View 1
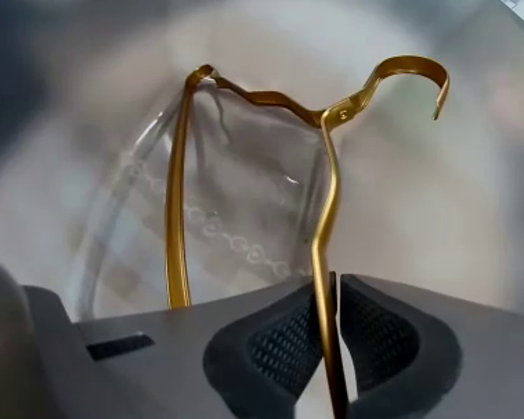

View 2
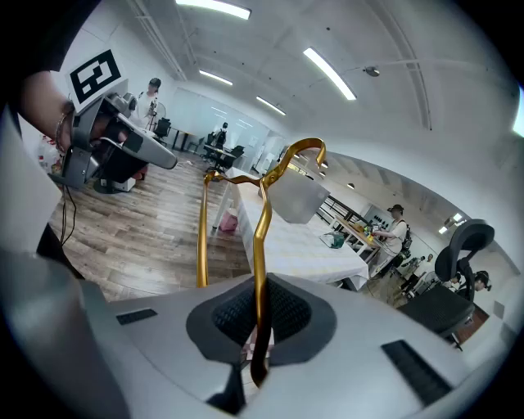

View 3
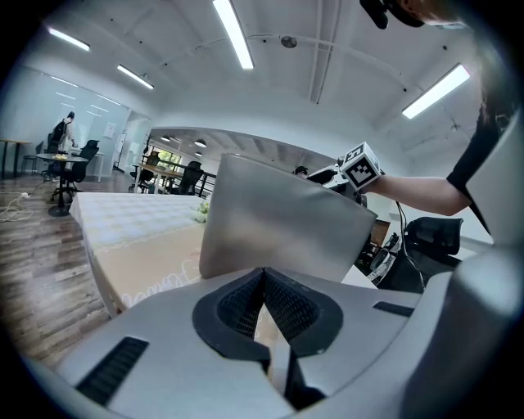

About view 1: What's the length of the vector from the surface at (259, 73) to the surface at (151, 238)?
About 11.2 inches.

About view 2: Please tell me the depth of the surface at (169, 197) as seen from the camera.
About 66.6 inches.

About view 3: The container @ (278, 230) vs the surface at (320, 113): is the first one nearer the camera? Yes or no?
Yes

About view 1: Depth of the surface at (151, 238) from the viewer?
It's roughly 9.4 inches from the lens.

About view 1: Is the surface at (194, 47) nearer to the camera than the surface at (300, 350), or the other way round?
The surface at (300, 350) is the nearer one.

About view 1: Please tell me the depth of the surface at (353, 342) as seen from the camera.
Around 3.5 inches.

